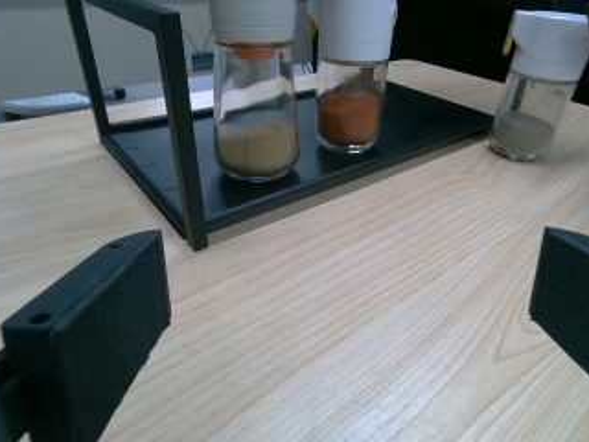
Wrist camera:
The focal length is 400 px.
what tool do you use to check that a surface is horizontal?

A spirit level

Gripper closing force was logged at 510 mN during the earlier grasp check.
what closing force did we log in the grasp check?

510 mN

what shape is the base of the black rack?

Rectangular, flat

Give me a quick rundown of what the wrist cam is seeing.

A light wood-grain table holds a black rack with spice jars standing on it, one with tan powder and one with orange-red powder. Another jar with greyish contents stands on the table to the right of the rack. Dark gripper fingers show at the left and right edges.

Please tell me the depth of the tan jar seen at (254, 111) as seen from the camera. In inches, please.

11.7

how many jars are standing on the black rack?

Two

